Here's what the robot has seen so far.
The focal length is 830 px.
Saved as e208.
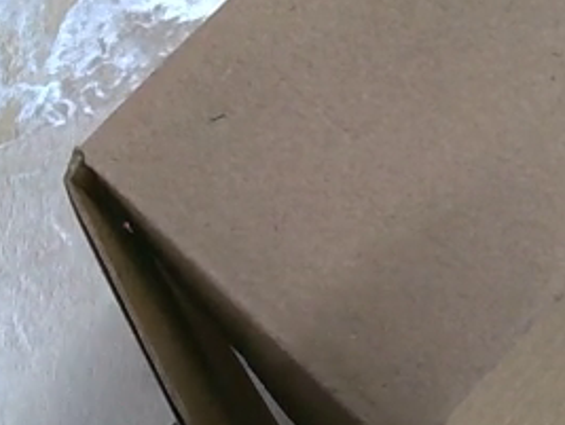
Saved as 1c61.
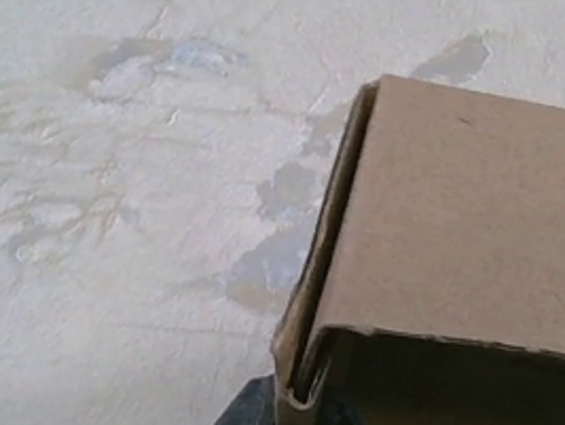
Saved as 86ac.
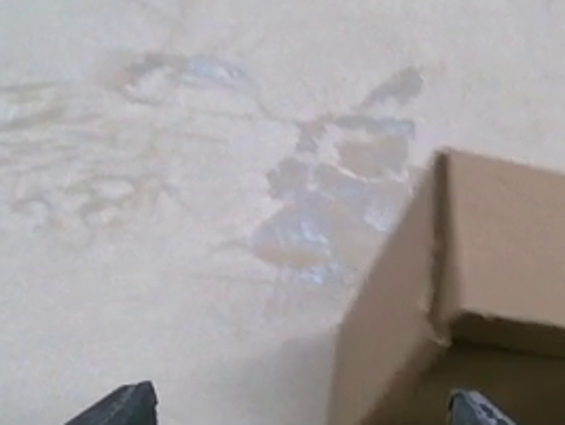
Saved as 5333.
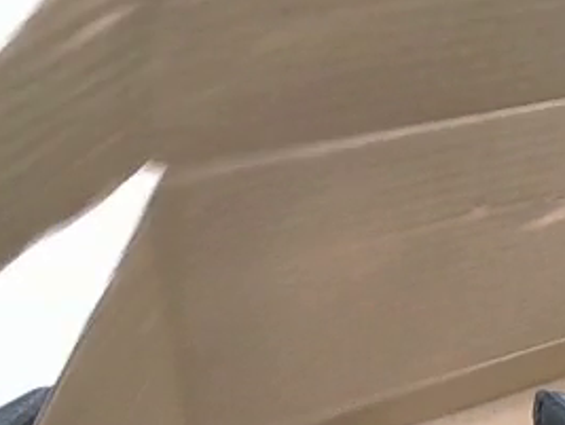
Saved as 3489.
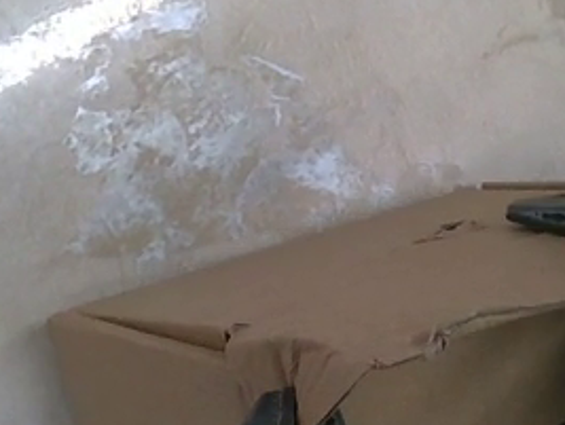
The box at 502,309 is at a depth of 16.5 cm.
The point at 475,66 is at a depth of 33.9 cm.
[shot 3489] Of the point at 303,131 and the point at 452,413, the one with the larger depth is the point at 303,131.
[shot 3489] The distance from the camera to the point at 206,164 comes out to 28.0 cm.
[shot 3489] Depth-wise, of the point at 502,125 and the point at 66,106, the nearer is the point at 66,106.
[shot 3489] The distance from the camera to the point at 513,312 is 16.5 cm.
